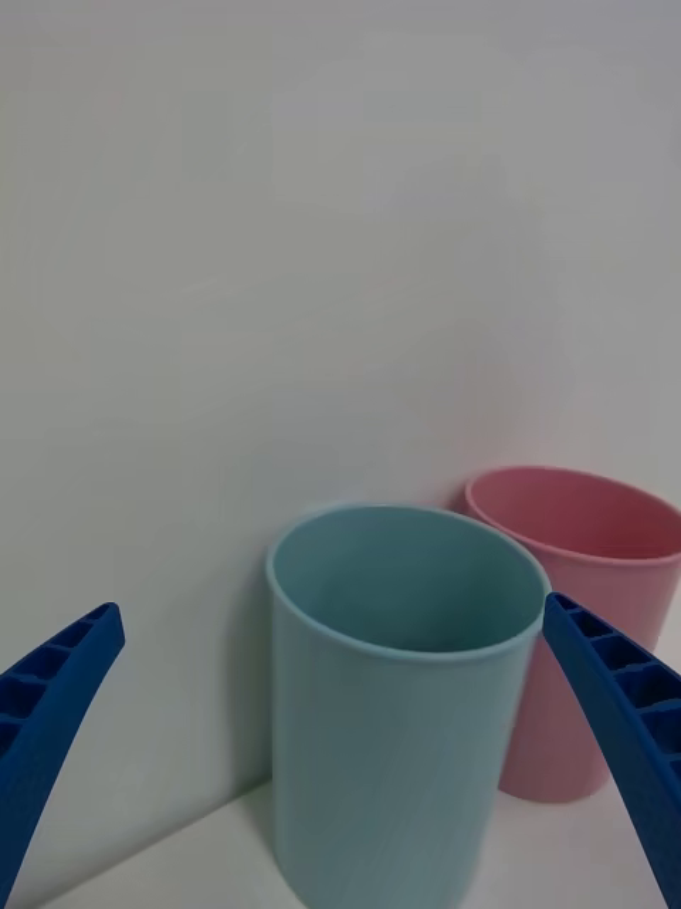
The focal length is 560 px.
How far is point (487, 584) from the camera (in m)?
0.377
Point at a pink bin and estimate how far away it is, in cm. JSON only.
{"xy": [595, 570], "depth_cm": 35.1}
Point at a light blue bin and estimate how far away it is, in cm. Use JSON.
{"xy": [382, 767], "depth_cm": 29.2}
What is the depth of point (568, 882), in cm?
37.5
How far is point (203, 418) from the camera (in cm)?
32.4
